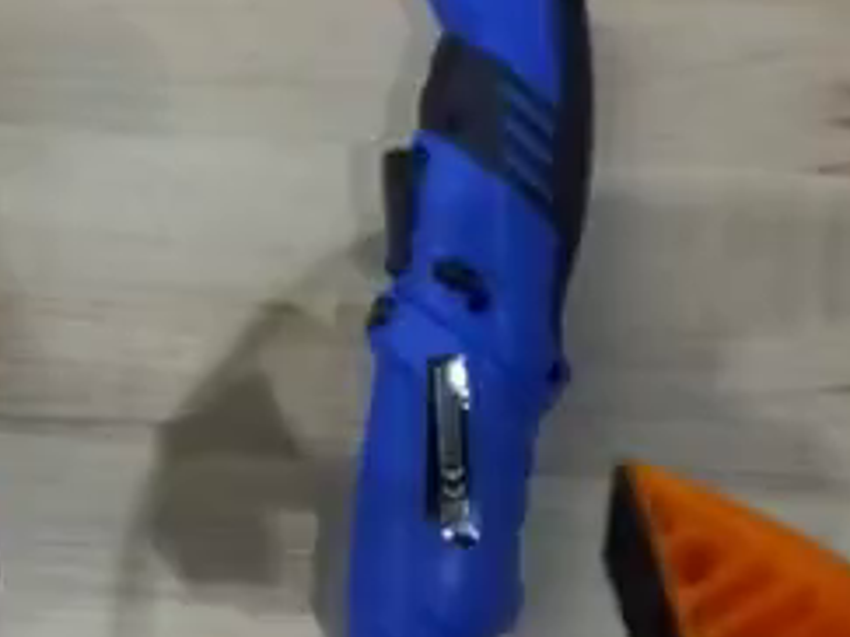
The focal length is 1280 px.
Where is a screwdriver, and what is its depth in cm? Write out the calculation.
Pixel: (470, 348)
Endpoints: (372, 355), (563, 372)
Apparent span = √((563 - 372)² + (372 - 355)²) = 192 px
Real span ≈ 5.1 cm
Depth = focal length · real span / apparent span = 1280 · 5.1 / 192 = 34.0 cm
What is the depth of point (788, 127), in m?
0.360
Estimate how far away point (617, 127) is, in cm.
36.3
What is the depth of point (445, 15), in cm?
33.5
